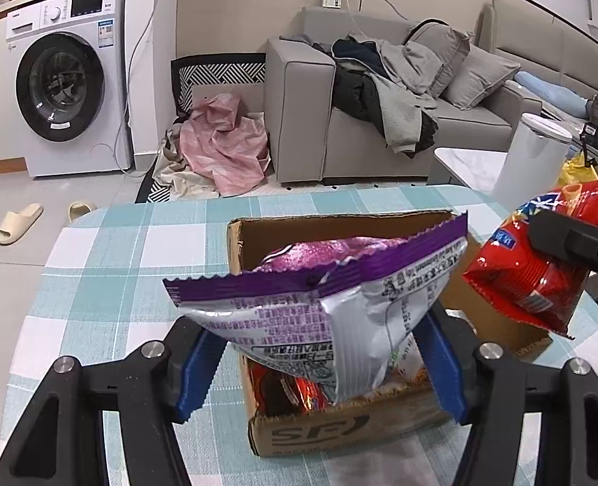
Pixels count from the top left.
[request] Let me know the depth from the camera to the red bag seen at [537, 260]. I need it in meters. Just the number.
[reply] 0.145
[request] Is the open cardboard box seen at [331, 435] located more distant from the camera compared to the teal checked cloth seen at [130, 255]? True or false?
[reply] False
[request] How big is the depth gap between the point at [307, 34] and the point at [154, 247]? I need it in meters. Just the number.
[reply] 1.289
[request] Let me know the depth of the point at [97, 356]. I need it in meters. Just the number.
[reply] 0.309
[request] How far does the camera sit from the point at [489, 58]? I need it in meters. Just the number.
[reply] 1.570
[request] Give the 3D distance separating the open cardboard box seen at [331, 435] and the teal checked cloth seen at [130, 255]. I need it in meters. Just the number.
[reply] 0.371
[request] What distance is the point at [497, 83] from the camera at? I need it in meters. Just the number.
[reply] 1.604
